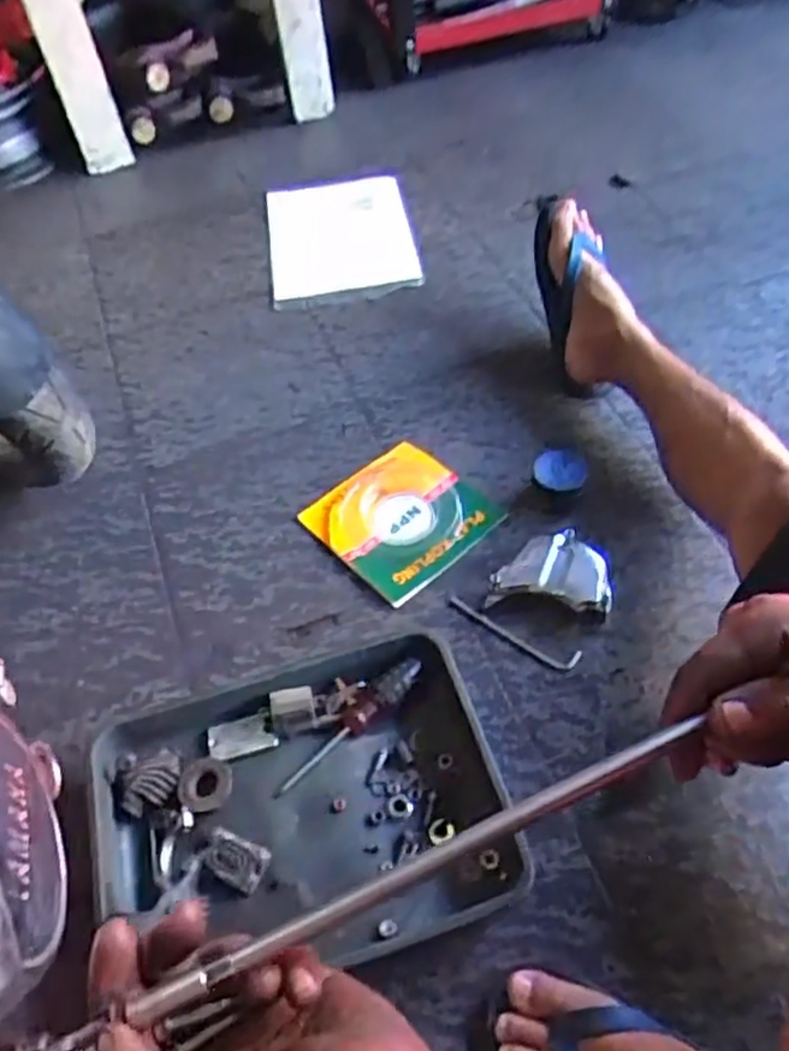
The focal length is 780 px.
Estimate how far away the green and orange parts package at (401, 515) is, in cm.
93.4
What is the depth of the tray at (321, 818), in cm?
71.6
